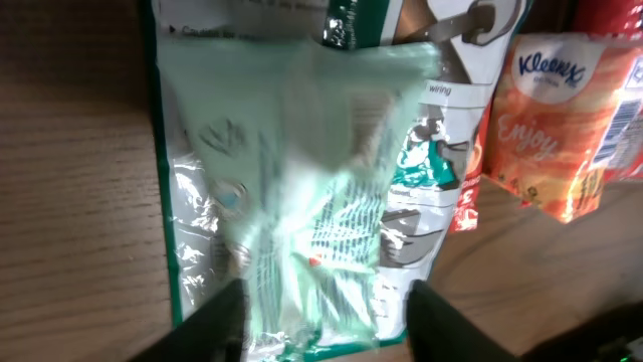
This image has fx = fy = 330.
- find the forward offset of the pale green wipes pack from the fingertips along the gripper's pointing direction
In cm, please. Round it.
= 3
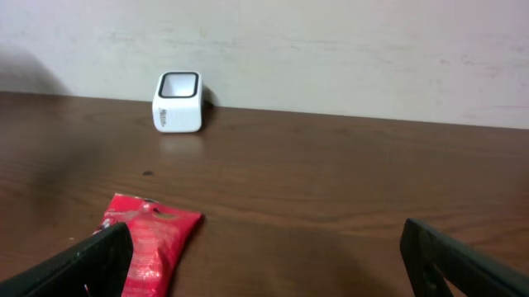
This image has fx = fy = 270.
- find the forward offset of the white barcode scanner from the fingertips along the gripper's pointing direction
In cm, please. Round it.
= 40
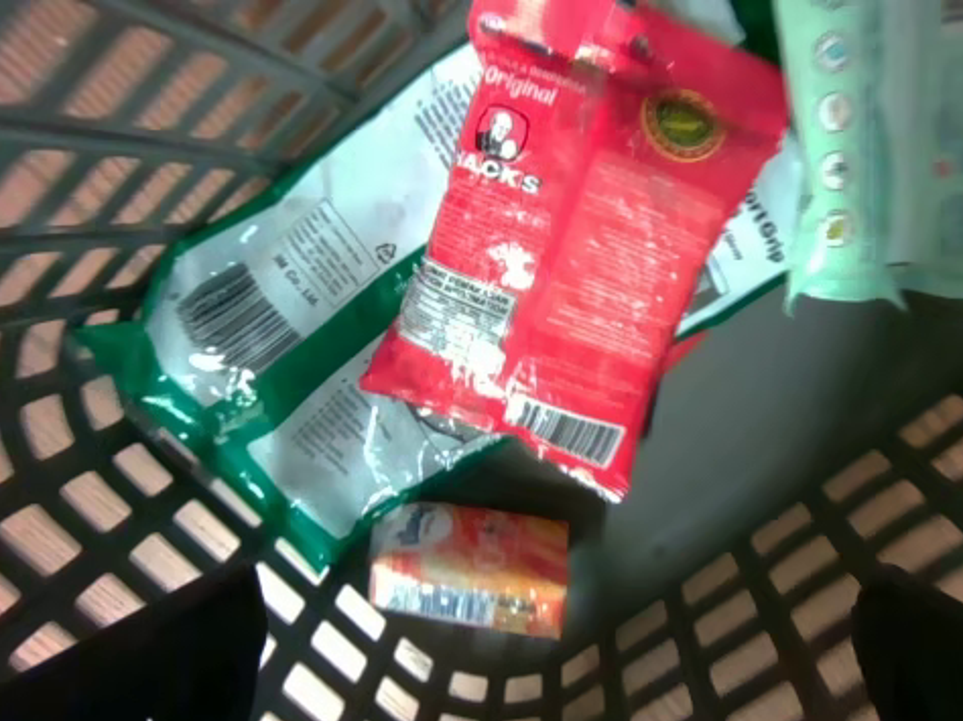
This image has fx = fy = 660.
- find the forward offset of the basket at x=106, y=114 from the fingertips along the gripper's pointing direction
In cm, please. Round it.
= 10
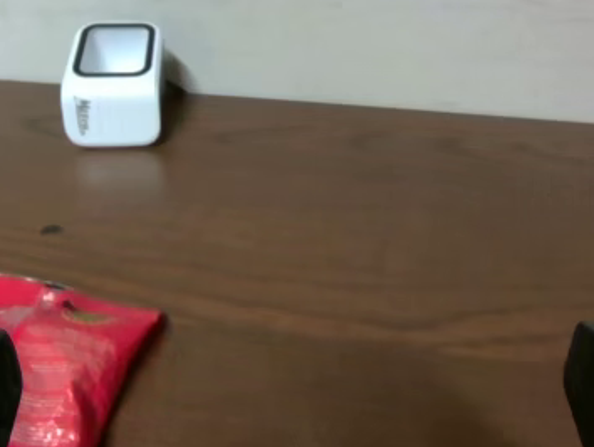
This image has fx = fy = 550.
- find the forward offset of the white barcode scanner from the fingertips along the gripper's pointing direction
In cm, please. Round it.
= 40
